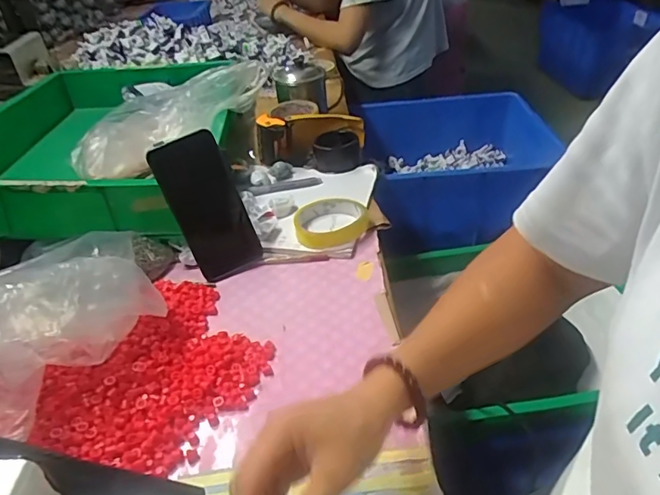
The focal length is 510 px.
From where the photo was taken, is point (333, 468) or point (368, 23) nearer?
point (333, 468)

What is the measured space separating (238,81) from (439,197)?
53.4 cm

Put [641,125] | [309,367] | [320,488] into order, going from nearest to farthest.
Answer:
[641,125] < [320,488] < [309,367]

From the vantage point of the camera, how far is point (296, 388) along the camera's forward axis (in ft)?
1.553

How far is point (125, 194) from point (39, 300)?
0.599 ft

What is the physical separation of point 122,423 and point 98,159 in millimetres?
443

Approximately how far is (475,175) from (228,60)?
66.4cm

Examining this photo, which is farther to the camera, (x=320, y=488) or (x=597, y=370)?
(x=597, y=370)

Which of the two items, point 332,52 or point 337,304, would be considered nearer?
point 337,304

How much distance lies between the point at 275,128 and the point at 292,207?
0.165m

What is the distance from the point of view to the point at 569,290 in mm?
400

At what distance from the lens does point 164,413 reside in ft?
1.468

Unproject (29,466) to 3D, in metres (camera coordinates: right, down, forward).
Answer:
(-0.161, 0.117, 0.270)

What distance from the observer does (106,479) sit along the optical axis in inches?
13.37

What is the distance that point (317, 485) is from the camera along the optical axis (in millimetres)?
290

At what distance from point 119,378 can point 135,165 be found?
0.391 metres

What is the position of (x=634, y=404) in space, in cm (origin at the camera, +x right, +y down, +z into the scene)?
(12.6, 6.5, 21.0)

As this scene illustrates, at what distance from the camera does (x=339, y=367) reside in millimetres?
485

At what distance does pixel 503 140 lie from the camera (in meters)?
1.471

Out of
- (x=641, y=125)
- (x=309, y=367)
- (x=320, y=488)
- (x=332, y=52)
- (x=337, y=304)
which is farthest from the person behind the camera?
(x=332, y=52)

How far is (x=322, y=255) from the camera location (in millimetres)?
624

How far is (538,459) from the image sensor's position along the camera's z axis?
28.83 inches

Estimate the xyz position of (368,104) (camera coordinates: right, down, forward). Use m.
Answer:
(0.113, -0.422, 1.494)
